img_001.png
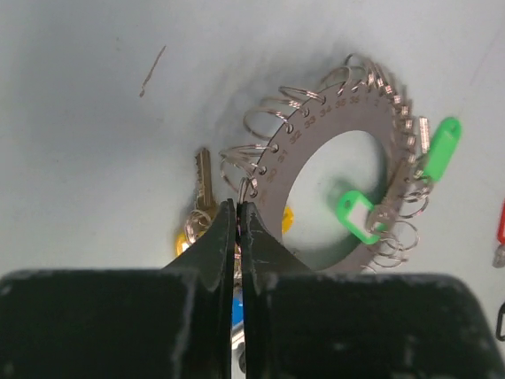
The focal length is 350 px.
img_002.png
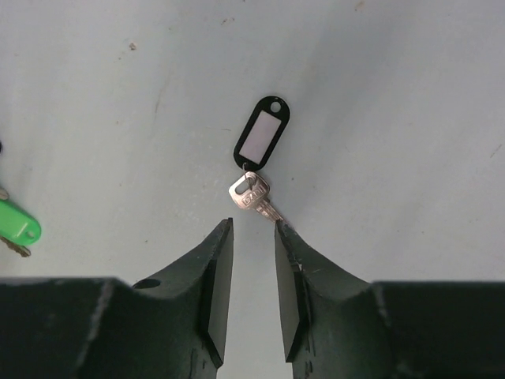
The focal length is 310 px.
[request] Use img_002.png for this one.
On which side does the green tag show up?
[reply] left
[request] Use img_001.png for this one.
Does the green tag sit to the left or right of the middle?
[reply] right
